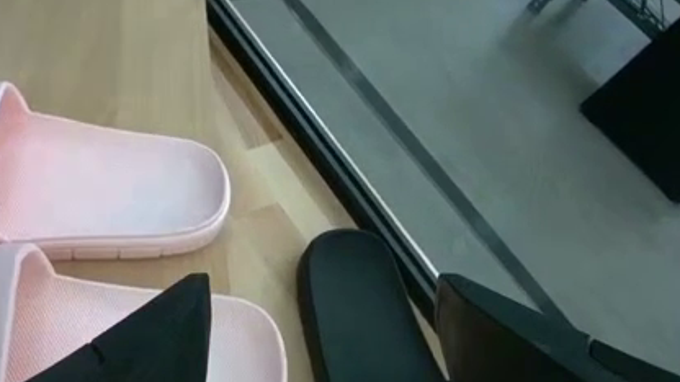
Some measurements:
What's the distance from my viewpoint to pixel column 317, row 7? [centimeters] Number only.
221
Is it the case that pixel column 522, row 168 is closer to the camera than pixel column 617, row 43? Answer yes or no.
Yes
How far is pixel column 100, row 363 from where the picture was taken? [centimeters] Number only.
7
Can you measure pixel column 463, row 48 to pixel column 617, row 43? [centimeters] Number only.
121
